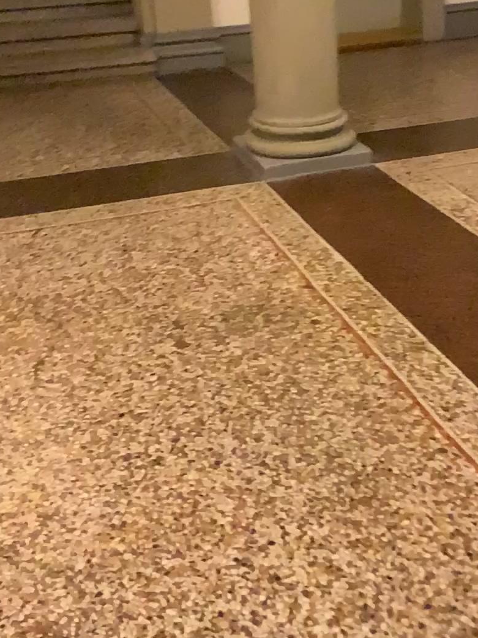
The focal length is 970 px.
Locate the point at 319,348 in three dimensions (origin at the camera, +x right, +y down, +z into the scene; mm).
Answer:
(237, 86, 2879)

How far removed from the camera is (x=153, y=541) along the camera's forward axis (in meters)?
2.16

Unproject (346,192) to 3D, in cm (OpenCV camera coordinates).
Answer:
(45, -53, 406)

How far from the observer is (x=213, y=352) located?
289 cm

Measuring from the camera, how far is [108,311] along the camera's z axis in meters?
3.17

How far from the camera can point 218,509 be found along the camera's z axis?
7.37ft

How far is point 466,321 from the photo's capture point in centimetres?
297

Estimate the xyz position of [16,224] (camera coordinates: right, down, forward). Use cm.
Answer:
(-89, -38, 394)

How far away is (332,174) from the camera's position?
14.0 ft

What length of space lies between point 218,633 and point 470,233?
6.91ft

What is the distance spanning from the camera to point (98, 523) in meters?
2.23

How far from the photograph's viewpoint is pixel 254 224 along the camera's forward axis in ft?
12.4

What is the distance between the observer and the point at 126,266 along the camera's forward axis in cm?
350

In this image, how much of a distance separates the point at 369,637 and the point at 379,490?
1.46ft
